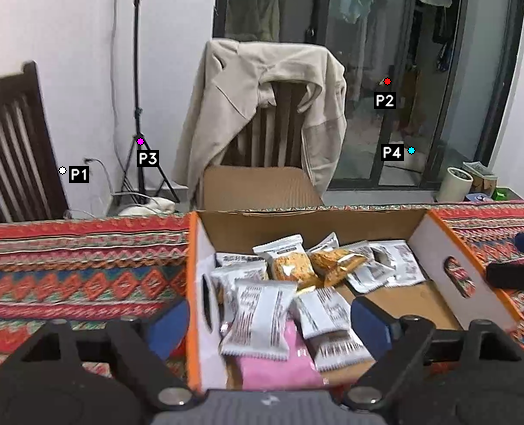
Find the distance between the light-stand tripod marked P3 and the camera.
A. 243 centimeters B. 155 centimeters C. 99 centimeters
B
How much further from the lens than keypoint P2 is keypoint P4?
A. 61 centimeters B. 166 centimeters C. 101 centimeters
A
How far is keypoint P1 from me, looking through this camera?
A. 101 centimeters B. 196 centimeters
A
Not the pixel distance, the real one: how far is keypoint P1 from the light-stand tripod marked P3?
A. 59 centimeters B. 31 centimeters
A
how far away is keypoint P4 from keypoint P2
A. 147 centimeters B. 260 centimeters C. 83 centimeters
C
